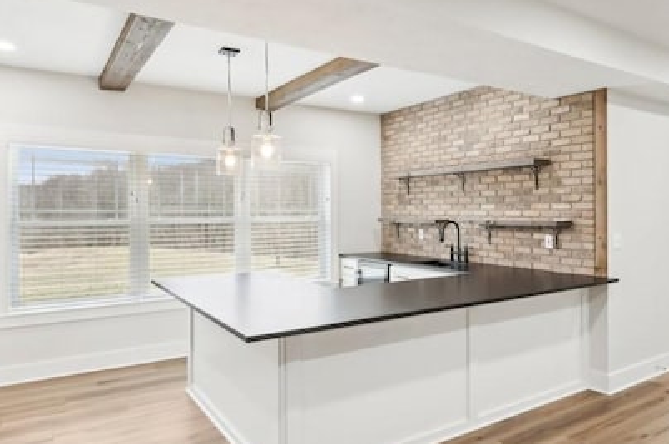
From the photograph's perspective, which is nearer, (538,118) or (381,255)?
(538,118)

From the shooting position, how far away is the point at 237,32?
2601 millimetres

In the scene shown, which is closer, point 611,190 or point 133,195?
point 611,190

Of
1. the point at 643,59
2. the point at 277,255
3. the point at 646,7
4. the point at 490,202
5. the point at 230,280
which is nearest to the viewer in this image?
the point at 646,7

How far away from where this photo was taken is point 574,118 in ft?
12.6

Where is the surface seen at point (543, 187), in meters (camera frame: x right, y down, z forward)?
(1.79, -0.30, 4.12)

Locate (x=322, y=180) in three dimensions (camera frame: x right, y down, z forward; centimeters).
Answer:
(-12, -49, 599)

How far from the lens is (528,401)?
134 inches

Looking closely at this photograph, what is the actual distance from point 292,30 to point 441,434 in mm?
2432

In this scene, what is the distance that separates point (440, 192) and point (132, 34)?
3.29 meters

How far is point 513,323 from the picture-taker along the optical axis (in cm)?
331

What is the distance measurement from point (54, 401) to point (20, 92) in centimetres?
249

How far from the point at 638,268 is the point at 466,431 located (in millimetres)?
1998

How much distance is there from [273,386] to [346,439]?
1.66ft

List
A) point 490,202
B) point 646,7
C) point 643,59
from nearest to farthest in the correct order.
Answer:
point 646,7 → point 643,59 → point 490,202

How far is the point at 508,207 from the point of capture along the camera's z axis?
14.8 feet

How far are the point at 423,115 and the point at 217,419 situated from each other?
3.74 metres

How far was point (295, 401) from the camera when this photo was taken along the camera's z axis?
257cm

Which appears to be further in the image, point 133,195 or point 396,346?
point 133,195

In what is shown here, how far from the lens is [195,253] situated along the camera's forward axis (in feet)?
17.2

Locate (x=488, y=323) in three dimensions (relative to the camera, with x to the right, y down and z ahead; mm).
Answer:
(1004, 658, 3190)

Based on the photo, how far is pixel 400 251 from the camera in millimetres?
6029

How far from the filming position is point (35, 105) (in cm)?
456
